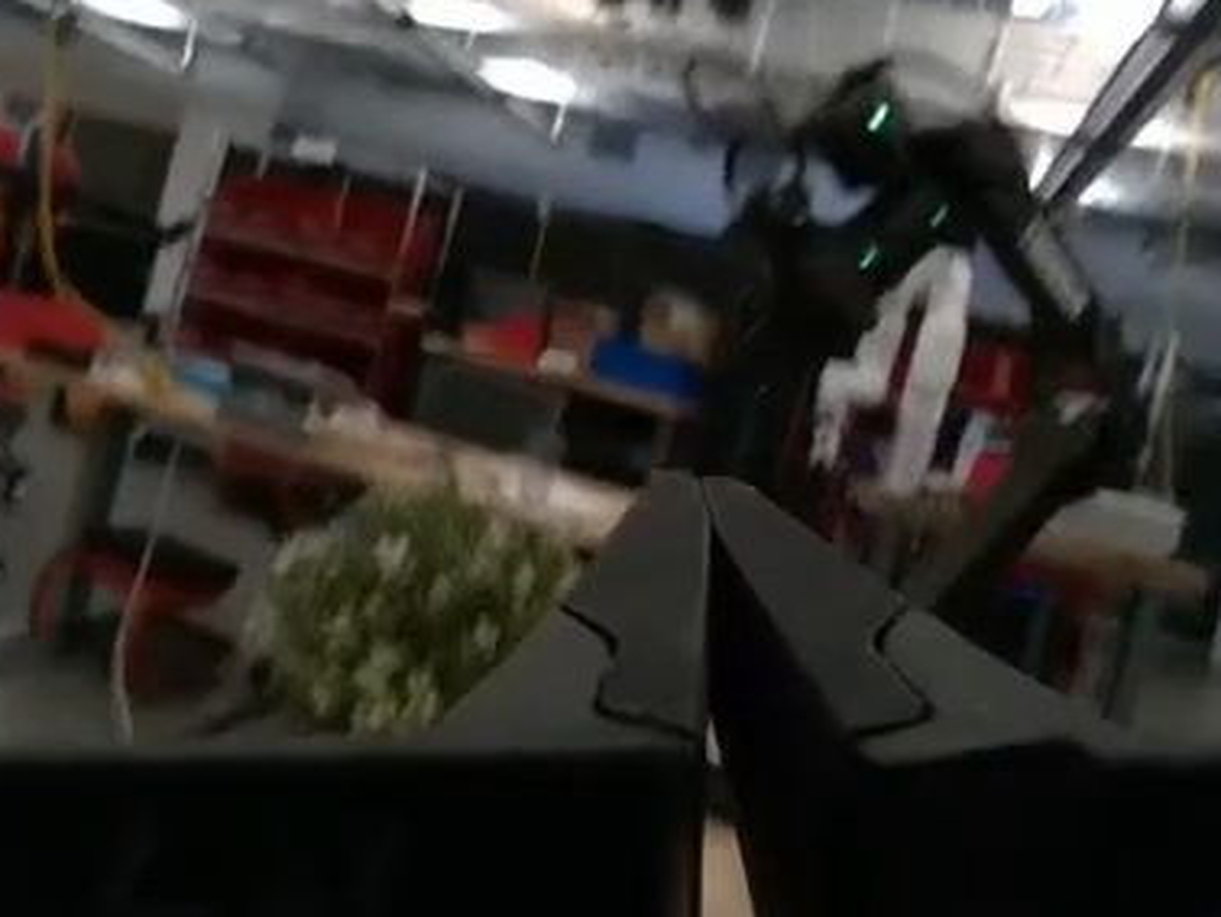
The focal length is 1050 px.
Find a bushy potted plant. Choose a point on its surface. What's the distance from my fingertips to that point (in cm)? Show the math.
Where the fingertips would meet: pixel (703, 537), depth ≈ 11.0 cm
Bushy potted plant: pixel (422, 584), depth ≈ 52.7 cm
Forward = object depth - fingertip depth = 52.7 - 11.0 = 41.7 cm
Right of the fingertips ≈ -10.2 cm
Down from the fingertips ≈ 9.7 cm
Straight-line distance = sqrt(forward^2 + right^2 + down^2) = sqrt(41.7^2 + (-10.2)^2 + 9.7^2) = 44.0 cm
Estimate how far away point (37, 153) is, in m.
3.148
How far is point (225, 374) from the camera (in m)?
2.736
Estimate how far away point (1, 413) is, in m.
3.267
